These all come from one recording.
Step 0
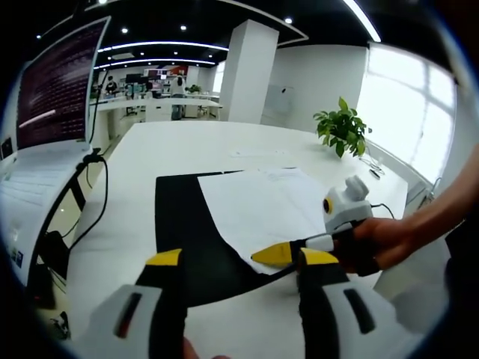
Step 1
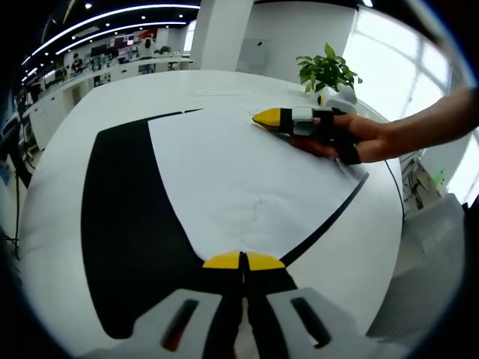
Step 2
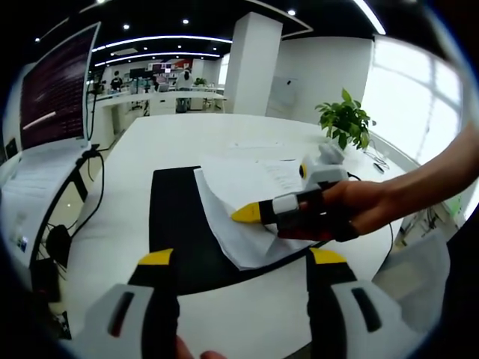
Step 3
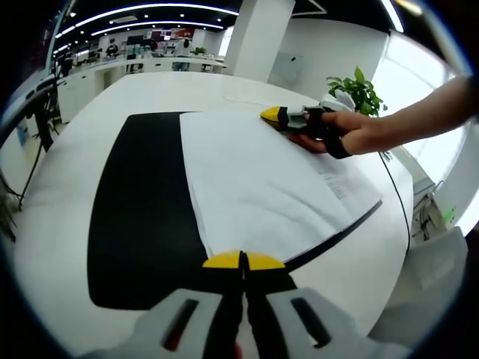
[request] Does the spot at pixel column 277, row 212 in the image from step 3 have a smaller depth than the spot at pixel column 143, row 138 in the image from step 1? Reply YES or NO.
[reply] YES
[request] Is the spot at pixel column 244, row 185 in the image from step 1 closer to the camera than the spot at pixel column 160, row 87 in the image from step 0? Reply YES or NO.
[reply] YES
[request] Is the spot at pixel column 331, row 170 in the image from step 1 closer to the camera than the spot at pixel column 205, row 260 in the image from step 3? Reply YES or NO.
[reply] NO
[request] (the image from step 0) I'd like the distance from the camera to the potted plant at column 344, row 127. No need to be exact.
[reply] 776 mm
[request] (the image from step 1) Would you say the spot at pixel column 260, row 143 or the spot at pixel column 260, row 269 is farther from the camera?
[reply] The spot at pixel column 260, row 143
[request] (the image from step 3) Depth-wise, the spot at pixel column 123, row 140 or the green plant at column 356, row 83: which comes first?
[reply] The spot at pixel column 123, row 140
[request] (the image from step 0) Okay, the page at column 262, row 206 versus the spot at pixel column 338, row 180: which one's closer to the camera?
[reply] The page at column 262, row 206
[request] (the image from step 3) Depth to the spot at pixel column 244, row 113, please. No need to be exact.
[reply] 353 mm
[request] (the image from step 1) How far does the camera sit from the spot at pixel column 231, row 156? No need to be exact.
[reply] 206 mm
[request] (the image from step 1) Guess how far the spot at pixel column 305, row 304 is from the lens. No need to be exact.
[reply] 48 mm
